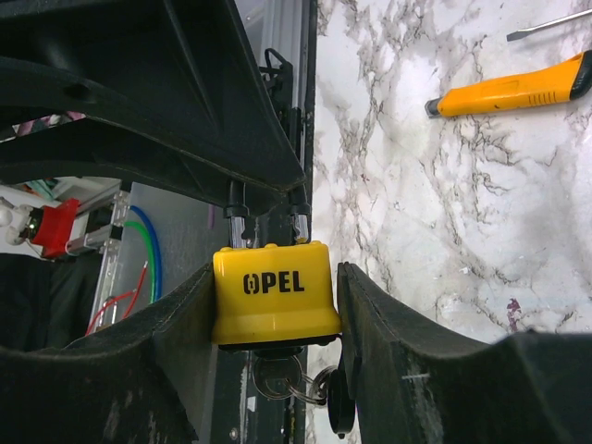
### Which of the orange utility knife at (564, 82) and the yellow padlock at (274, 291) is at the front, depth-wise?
yellow padlock

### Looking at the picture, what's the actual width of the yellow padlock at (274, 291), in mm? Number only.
41

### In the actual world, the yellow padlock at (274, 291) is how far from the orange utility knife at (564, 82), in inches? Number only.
11.8

